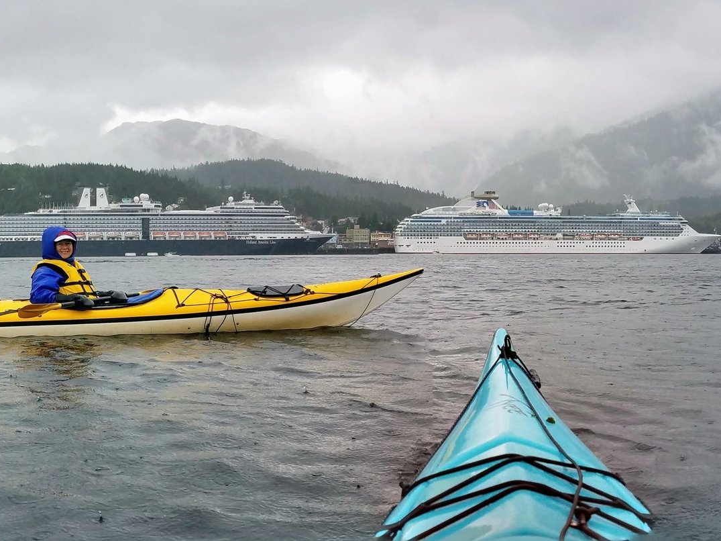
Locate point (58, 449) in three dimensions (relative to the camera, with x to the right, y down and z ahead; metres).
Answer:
(-2.09, 1.24, 5.63)

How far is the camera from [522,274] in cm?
3666

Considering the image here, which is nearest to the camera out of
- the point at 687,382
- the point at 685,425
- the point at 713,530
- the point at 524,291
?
the point at 713,530

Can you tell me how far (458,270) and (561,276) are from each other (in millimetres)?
8350

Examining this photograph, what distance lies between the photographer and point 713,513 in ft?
13.8

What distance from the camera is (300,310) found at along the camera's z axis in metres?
12.2

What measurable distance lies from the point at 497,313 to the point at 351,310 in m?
4.66

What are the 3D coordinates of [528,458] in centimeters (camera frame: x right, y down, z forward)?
(70, 79, 343)

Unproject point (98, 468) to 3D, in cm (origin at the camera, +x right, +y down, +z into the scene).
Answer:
(-166, 125, 514)

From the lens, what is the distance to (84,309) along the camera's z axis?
11.3 metres

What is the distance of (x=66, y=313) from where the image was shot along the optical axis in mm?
11277

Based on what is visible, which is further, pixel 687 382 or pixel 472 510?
pixel 687 382

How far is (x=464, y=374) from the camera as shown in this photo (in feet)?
28.8

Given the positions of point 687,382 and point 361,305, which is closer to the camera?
point 687,382

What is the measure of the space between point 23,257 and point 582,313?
7288cm

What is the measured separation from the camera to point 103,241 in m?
78.5

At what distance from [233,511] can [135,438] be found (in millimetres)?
1893

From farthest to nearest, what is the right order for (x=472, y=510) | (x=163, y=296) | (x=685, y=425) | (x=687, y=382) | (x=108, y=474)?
(x=163, y=296), (x=687, y=382), (x=685, y=425), (x=108, y=474), (x=472, y=510)

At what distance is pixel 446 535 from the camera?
10.0ft

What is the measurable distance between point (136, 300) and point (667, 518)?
9088 mm

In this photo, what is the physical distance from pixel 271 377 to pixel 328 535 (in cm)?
473

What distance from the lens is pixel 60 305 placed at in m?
11.2

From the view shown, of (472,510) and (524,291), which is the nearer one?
(472,510)
